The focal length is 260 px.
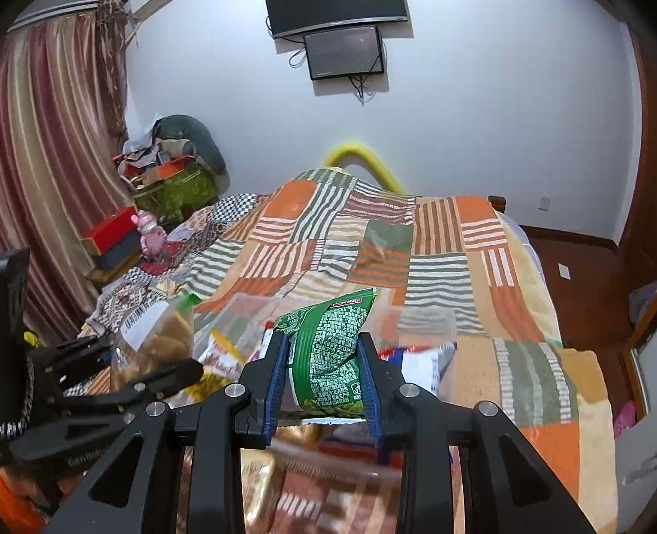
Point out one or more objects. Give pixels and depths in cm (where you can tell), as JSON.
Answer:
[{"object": "green pack", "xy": [331, 348], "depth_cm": 10.8}, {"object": "clear bin", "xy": [421, 323]}]

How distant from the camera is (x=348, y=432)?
148 millimetres

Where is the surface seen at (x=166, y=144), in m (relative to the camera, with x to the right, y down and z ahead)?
(-1.080, -0.842, 1.407)

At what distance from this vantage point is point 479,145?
1202 millimetres

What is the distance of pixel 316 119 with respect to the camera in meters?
1.352

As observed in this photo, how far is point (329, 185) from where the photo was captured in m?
0.791

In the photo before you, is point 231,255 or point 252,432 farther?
point 231,255

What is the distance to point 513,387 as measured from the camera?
0.650 ft

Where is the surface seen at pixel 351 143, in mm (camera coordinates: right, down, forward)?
(133, -710, 1403)

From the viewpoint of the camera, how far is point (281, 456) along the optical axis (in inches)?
6.88

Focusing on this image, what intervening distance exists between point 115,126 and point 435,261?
2261 millimetres

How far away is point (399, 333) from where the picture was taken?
0.250 metres

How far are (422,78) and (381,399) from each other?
151.0 centimetres

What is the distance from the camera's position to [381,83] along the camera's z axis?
114.6 centimetres

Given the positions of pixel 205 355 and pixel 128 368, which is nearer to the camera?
pixel 128 368

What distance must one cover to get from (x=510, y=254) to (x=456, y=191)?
1126 millimetres

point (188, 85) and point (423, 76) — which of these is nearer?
point (423, 76)

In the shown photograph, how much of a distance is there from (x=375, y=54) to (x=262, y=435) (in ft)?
4.832
